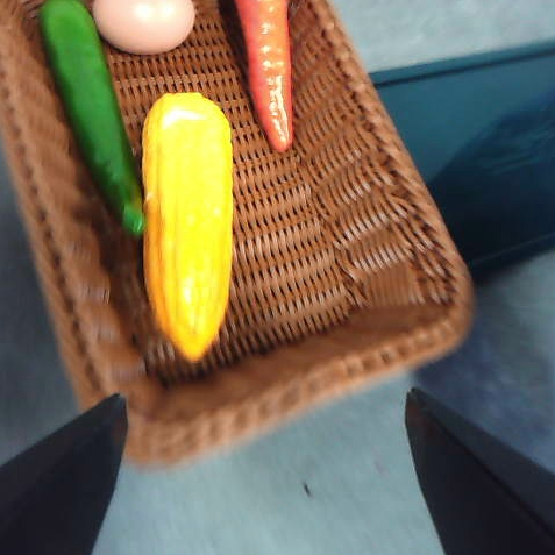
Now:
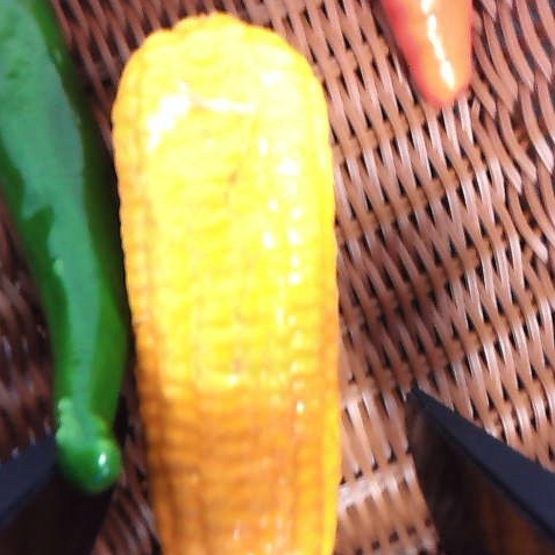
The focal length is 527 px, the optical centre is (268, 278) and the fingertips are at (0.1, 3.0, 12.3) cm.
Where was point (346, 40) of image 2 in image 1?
[240, 122]
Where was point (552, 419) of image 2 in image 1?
[334, 296]
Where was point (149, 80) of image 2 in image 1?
[165, 107]
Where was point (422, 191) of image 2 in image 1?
[273, 188]
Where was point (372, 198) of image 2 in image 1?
[250, 187]
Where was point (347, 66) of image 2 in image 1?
[240, 133]
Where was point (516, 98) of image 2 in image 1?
[312, 152]
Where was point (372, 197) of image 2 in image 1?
[250, 187]
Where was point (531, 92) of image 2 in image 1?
[317, 149]
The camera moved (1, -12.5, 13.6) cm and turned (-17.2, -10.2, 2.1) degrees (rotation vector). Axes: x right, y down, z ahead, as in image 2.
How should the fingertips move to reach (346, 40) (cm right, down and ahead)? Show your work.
Same point in image 1: (240, 122)
Lens distortion: small
With the camera's turn undone = (240, 122) rotated by (17.2, 10.2, -2.1) degrees = (328, -76)
Parallax in y = -76 - 40 = -116 px
Pixels from centre = -76 - 278 = -354 px
Depth = (focal length * move down - pixels from centre * move ahead) / parallax = (527 * (-12.5) - (-354) * 13.6) / (-116) = (-6587.5 - (-4814.4)) / (-116) = -1773.1 / (-116) = 15.3 cm
Right of the camera = (x - centre x) * depth / focal length = (346 - 268) * 15.3 / 527 = 2.3 cm
Down from the camera = (y - centre y) * depth / focal length = (40 - 278) * 15.3 / 527 = -6.9 cm
From the fingertips = (right, down, depth) - fingertips = (2.3, -6.9, 15.3) - (0.1, 3.0, 12.3) = (2.2, -9.9, 3.0) cm
Would closing now pinch that exact spot? no
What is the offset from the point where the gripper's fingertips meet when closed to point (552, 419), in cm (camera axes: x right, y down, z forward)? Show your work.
Same point in image 1: (334, 296)
Lens distortion: small
With the camera's turn undone = (334, 296) rotated by (17.2, 10.2, -2.1) degrees = (435, 127)
Parallax in y = 127 - 419 = -292 px
Pixels from centre = 127 - 278 = -151 px
Depth = (focal length * move down - pixels from centre * move ahead) / parallax = (527 * (-12.5) - (-151) * 13.6) / (-292) = (-6587.5 - (-2053.6)) / (-292) = -4533.9 / (-292) = 15.5 cm
Right of the camera = (x - centre x) * depth / focal length = (552 - 268) * 15.5 / 527 = 8.4 cm
Down from the camera = (y - centre y) * depth / focal length = (419 - 278) * 15.5 / 527 = 4.1 cm
From the fingertips = (right, down, depth) - fingertips = (8.4, 4.1, 15.5) - (0.1, 3.0, 12.3) = (8.3, 1.1, 3.2) cm
Would closing now pinch that exact spot? no
